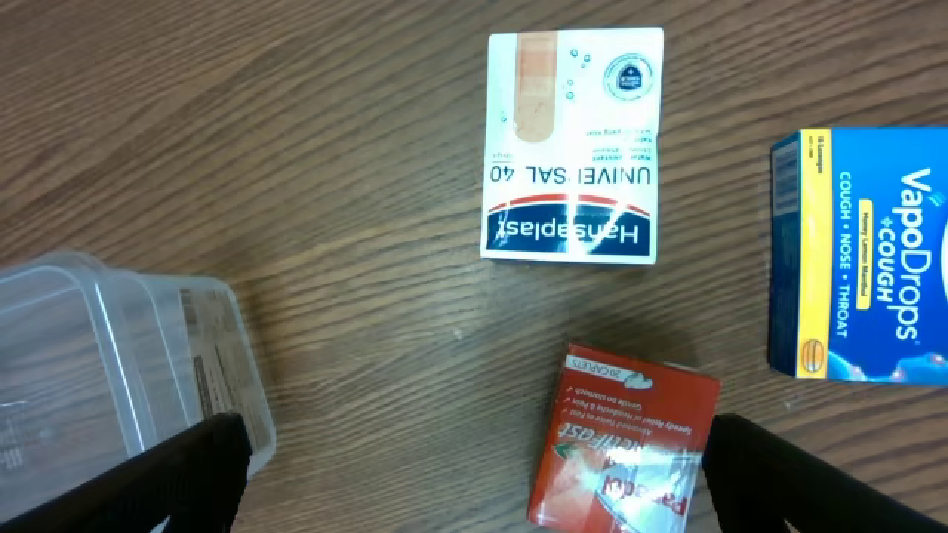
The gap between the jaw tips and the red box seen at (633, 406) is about 15 centimeters.
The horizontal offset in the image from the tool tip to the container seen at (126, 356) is 13 centimeters left.
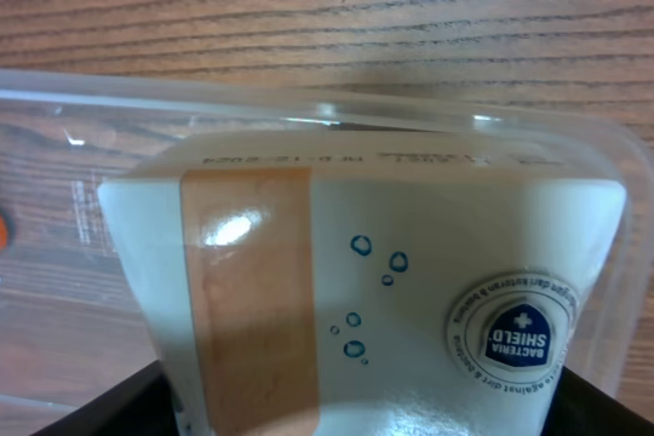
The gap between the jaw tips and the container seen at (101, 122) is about 18 centimeters.
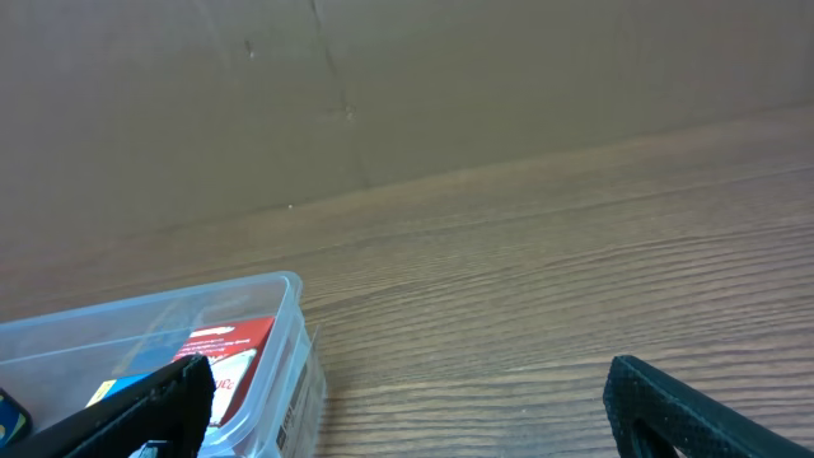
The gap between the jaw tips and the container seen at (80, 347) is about 35 centimeters.
